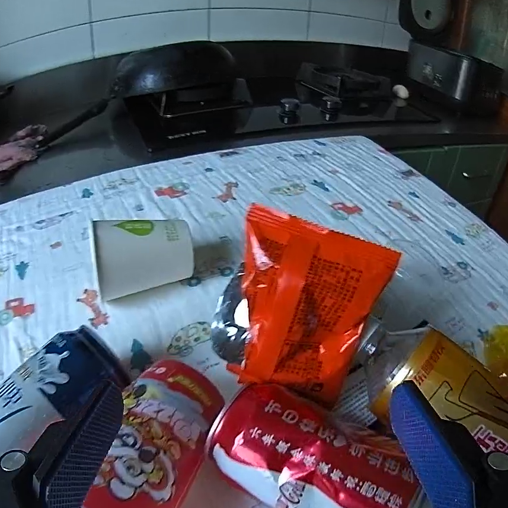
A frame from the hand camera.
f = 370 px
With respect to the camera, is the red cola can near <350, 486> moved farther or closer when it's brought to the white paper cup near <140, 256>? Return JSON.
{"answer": "farther"}
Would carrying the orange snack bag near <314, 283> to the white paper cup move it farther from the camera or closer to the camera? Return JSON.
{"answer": "farther"}
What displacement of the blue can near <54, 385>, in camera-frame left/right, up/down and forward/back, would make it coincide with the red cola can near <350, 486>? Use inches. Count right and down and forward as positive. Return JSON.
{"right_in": 6.1, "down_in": 1.4, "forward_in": -1.3}
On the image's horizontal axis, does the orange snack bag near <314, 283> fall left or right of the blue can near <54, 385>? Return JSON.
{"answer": "right"}
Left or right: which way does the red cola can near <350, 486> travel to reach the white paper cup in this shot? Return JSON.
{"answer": "left"}
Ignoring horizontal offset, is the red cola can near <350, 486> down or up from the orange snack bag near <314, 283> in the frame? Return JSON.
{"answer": "down"}
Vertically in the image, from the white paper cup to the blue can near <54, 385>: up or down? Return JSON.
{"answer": "down"}
